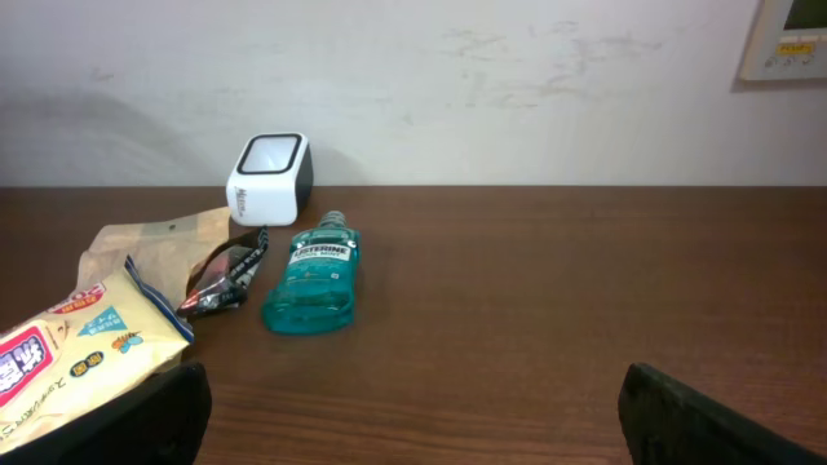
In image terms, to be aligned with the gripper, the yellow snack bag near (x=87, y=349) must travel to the right.
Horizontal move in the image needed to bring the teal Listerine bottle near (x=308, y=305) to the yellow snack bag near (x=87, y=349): left.
